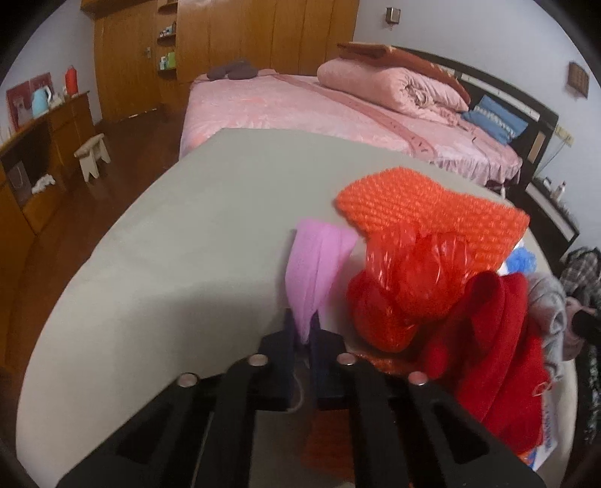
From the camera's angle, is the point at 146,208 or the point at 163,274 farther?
the point at 146,208

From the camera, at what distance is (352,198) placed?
0.607 feet

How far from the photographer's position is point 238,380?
6.6 centimetres

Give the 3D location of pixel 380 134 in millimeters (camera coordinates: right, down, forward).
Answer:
(227, -344, 558)

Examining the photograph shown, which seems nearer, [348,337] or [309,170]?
[348,337]

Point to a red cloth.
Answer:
[499,338]

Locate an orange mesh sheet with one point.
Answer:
(424,202)

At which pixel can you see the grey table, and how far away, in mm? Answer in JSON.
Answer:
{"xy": [187, 244], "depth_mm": 155}

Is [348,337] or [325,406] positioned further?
[348,337]

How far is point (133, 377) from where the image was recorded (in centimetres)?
9.0

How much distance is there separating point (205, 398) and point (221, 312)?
0.218 ft

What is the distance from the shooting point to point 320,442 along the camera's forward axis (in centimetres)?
8.4

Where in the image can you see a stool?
(92,154)

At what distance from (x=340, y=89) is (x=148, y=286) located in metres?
1.259

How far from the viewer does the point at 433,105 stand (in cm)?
82.2

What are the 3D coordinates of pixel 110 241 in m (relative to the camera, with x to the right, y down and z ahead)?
(-0.163, -0.012, 0.148)

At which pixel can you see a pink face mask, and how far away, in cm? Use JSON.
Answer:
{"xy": [319, 262], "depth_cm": 12.9}

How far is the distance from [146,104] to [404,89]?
321.4cm

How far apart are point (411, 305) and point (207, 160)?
0.252 metres

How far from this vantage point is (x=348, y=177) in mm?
236

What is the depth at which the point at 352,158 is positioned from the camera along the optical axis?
0.271 meters

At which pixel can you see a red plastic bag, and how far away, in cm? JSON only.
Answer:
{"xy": [409, 277], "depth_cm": 8.2}

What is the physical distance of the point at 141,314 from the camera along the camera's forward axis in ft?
0.378
